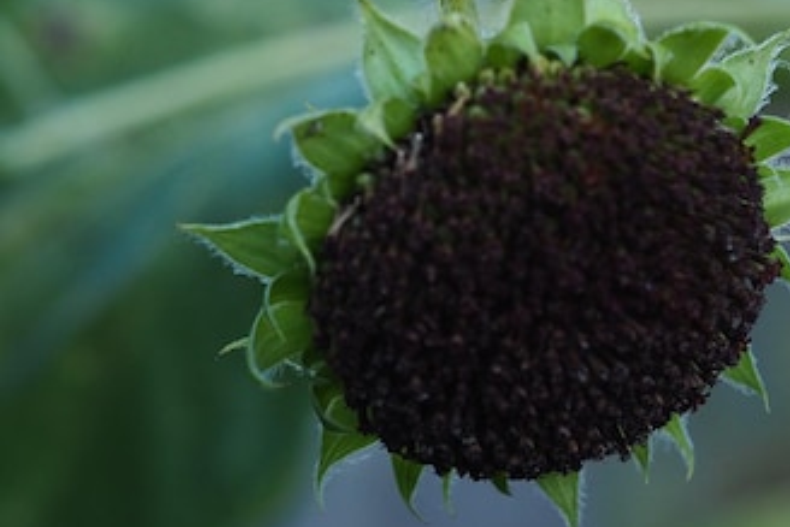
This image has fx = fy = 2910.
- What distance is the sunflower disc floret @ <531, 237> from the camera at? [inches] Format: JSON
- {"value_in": 13}
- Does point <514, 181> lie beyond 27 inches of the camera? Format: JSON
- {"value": false}
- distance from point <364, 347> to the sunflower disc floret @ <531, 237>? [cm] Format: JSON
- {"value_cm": 2}
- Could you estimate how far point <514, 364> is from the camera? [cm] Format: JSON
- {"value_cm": 33}
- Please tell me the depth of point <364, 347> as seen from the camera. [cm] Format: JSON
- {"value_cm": 33}
